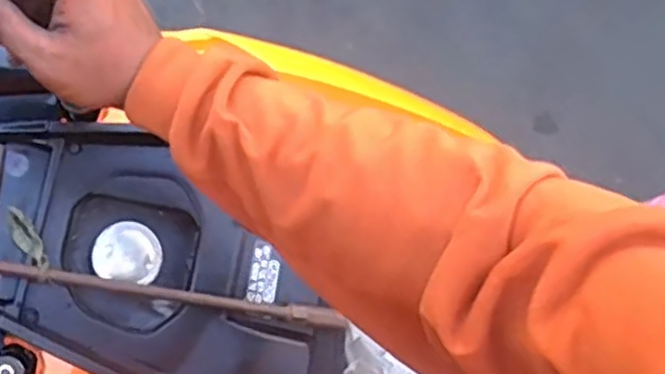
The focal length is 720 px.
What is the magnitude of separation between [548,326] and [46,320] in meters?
0.359

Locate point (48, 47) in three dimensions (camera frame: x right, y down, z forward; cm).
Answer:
(-15.1, -7.4, 35.9)

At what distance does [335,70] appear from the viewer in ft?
2.063

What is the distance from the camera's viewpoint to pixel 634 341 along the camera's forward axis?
0.912 feet

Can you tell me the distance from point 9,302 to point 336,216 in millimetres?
276

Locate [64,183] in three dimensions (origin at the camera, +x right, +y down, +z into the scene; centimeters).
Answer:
(-20.8, -0.2, 52.6)

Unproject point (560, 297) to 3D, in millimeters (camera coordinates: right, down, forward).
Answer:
(87, 43, 303)

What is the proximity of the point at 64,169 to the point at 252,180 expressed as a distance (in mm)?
219

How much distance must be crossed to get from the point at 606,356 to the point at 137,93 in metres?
0.260

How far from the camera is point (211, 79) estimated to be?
37.8 centimetres

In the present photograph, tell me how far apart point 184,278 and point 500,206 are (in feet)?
1.057

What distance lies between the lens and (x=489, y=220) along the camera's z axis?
0.326 metres

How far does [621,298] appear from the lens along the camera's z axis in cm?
29.0

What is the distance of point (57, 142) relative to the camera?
1.700 ft

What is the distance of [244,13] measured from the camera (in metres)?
1.442

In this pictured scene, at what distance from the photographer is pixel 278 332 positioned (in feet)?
1.880

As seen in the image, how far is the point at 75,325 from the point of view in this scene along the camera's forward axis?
515 millimetres

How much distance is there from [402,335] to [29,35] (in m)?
0.254
